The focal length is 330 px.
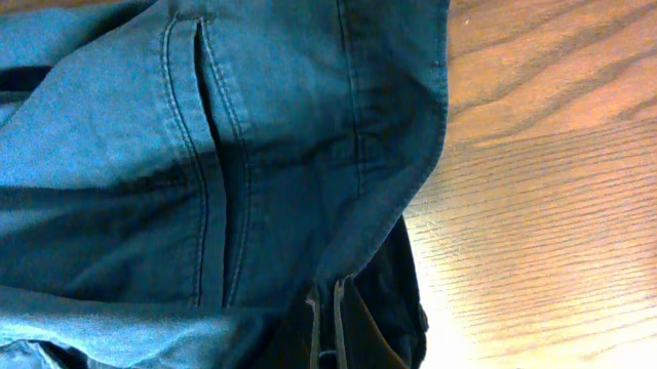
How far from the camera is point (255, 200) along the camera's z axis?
180 millimetres

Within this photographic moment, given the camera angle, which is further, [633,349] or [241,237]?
[633,349]

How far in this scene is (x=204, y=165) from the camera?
173mm

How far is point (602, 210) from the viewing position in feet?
0.607

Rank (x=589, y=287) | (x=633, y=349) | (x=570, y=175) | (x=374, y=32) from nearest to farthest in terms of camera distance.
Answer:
(x=374, y=32) < (x=570, y=175) < (x=589, y=287) < (x=633, y=349)

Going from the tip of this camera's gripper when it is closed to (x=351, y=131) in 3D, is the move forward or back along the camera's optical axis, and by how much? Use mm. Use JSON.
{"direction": "forward", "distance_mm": 73}

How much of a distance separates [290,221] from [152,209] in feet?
0.247

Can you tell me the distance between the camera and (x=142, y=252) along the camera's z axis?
188 mm

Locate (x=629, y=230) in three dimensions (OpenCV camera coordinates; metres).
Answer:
(0.175, 0.027, 0.190)

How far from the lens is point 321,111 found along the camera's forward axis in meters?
0.163

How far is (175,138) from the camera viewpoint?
16.3cm

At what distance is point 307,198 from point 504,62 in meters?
0.116

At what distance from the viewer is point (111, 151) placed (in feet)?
0.531

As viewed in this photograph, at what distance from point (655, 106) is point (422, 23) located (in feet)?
0.403

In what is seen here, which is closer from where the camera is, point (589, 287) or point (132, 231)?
point (132, 231)

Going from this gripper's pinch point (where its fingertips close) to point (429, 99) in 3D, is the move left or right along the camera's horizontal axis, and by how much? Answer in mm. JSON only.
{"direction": "right", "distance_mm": 49}

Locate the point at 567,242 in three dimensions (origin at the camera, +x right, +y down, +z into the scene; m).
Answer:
(0.143, 0.035, 0.195)

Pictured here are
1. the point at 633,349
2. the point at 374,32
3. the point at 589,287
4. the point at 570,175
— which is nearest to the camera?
the point at 374,32

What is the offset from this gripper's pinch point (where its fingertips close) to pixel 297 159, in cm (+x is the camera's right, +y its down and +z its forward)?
(-1.4, -4.7, 7.8)

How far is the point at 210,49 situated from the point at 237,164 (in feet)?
0.185

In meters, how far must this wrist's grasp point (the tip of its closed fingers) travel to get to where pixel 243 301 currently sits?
0.116

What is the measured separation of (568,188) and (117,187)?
0.242 m

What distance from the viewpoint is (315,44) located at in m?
0.151

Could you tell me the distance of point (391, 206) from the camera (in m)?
0.162

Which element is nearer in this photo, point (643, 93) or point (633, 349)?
point (643, 93)

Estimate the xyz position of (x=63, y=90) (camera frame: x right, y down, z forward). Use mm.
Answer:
(-118, -41, 148)

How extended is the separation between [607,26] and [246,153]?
175mm
